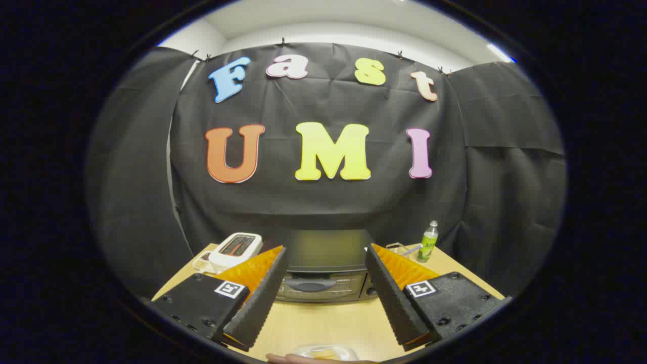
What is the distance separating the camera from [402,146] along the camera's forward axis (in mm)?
761

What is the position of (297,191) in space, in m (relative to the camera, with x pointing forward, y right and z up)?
(0.703, -0.126, -0.016)

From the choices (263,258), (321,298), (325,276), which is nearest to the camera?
(263,258)

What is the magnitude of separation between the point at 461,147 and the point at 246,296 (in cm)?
122.2

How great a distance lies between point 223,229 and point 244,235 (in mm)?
261

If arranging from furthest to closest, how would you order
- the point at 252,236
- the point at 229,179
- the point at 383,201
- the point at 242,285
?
1. the point at 383,201
2. the point at 229,179
3. the point at 252,236
4. the point at 242,285

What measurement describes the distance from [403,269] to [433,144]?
3.100 ft

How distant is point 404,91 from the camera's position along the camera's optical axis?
75.7 cm

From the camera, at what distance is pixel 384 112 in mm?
764

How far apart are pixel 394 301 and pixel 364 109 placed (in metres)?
0.888

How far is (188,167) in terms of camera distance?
23.95 inches

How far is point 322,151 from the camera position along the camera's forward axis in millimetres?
727

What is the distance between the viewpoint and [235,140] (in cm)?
65.6

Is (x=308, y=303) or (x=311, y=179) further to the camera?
(x=311, y=179)

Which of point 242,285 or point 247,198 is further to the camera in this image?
point 247,198

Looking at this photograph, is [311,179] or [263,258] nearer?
[263,258]

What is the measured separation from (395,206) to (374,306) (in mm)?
553

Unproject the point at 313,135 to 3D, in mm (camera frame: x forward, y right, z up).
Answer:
(725, -66, 279)

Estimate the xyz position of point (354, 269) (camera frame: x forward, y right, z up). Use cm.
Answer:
(31.2, 5.7, -19.8)

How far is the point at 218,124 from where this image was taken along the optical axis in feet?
2.092

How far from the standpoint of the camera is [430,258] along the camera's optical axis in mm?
553

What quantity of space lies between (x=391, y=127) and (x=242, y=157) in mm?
757

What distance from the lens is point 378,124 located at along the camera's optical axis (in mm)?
764
